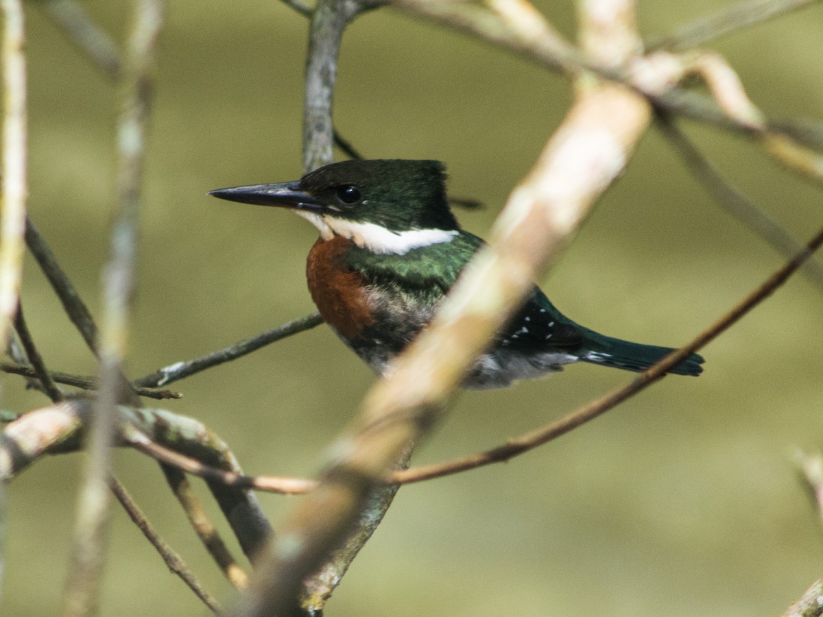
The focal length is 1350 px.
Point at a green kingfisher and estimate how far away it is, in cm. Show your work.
Pixel: (417, 271)
Opposite edges: (219, 189), (697, 373)
Apparent size = sqrt((697 - 219)**2 + (373 - 189)**2) = 512 px
True size ~ 19.0 cm
Depth = focal length * true size / apparent size = 1350 * 19.0 / 512 = 50.1 cm
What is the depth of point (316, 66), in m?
0.462
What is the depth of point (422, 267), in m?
0.492
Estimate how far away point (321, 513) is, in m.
0.269
